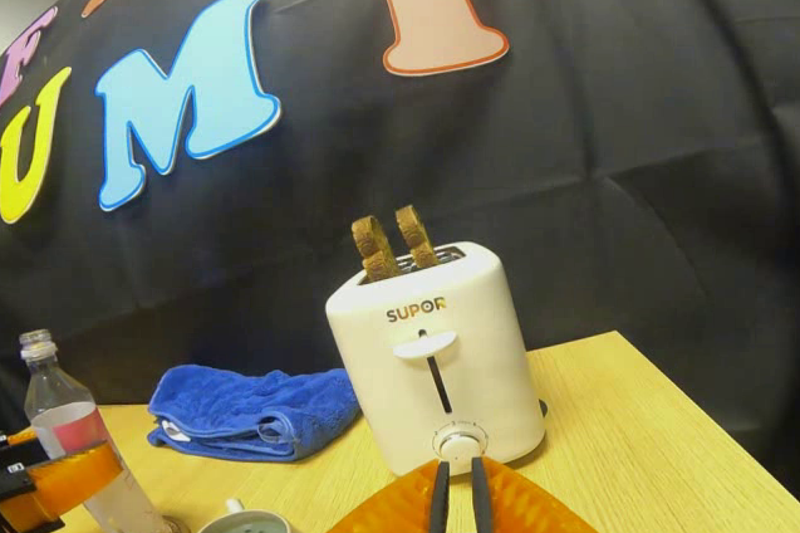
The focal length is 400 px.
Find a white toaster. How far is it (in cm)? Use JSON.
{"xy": [422, 323], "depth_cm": 23.1}
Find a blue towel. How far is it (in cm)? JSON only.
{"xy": [232, 417], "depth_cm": 37.4}
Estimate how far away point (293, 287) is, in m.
0.472
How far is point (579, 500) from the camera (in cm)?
20.2
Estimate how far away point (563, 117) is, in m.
0.448
